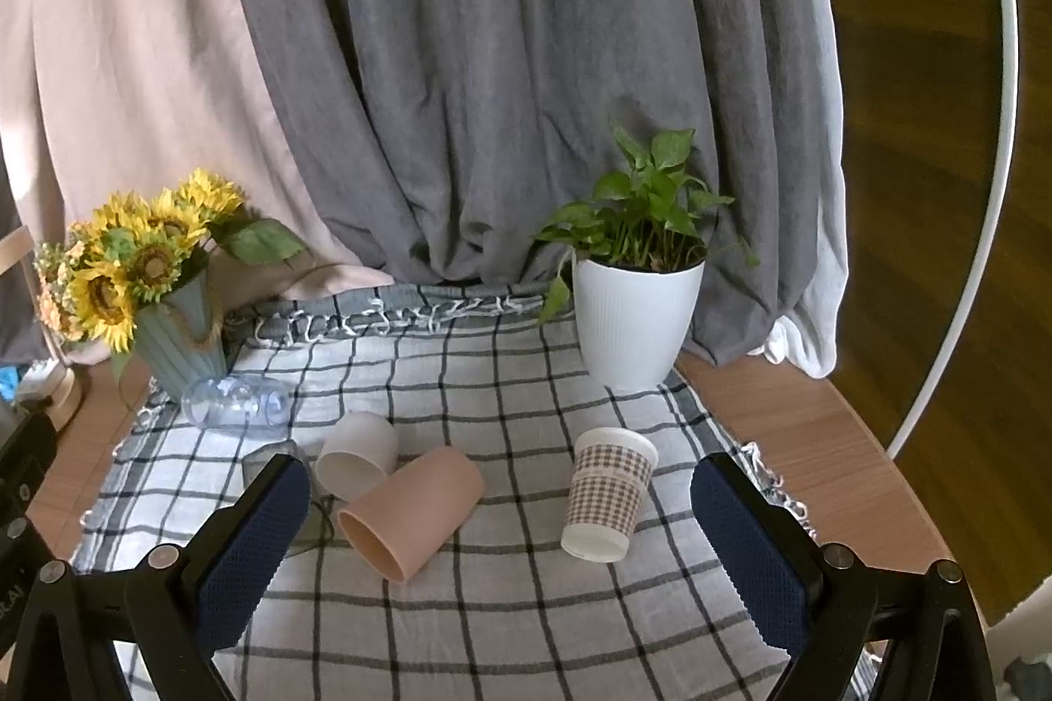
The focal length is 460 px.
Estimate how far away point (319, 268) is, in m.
0.648
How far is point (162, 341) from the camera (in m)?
0.433
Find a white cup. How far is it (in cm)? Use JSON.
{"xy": [356, 460], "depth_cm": 36.0}
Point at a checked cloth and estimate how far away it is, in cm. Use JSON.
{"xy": [520, 662], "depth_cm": 26.1}
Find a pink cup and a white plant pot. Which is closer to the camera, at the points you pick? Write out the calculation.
Pink cup: at (402, 518), depth ~ 30.4 cm
White plant pot: at (633, 318), depth ~ 43.8 cm
Compare the depths: 30.4 < 43.8
Closer to the camera: pink cup
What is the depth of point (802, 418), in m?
0.440
